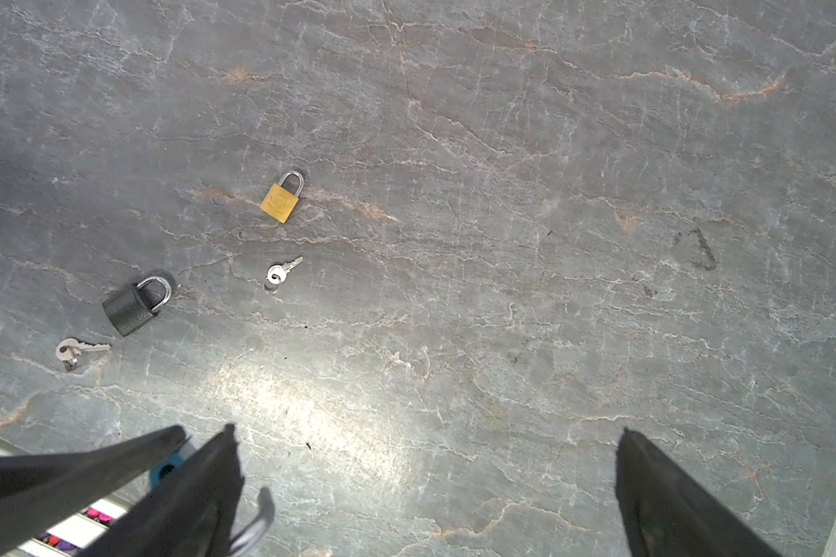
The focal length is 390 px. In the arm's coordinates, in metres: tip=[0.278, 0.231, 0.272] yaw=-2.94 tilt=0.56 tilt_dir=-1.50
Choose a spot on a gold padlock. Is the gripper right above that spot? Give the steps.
Gold padlock: at (277, 205)
Spot straight below the gripper: (398, 316)
Error right in the image ~ -0.105 m
Error up in the image ~ 0.091 m
Image right, in the arm's axes = (cos(yaw), sin(yaw)) = (cos(-2.94), sin(-2.94)) = (-0.980, -0.200)
Image up, in the arm's axes = (-sin(yaw), cos(yaw)) = (0.200, -0.980)
Move = error right * image right + error up * image up = -0.105 * (-0.980, -0.200) + 0.091 * (0.200, -0.980) = (0.121, -0.068) m
Target = tip + move = (0.278, 0.231) + (0.121, -0.068) = (0.399, 0.163) m
Length of the move = sqrt(0.121**2 + (-0.068)**2) = 0.139 m
Lined up (within 0.02 m)? 0.139 >= 0.02, so no
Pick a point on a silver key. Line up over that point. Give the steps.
Silver key: at (277, 273)
Spot straight below the gripper: (398, 316)
Error right in the image ~ -0.106 m
Error up in the image ~ 0.036 m
Image right, in the arm's axes = (cos(yaw), sin(yaw)) = (cos(-2.94), sin(-2.94)) = (-0.980, -0.200)
Image up, in the arm's axes = (-sin(yaw), cos(yaw)) = (0.200, -0.980)
Move = error right * image right + error up * image up = -0.106 * (-0.980, -0.200) + 0.036 * (0.200, -0.980) = (0.111, -0.014) m
Target = tip + move = (0.278, 0.231) + (0.111, -0.014) = (0.389, 0.217) m
Length of the move = sqrt(0.111**2 + (-0.014)**2) = 0.112 m
Lined up to begin with (within 0.02 m)? 0.112 >= 0.02, so no
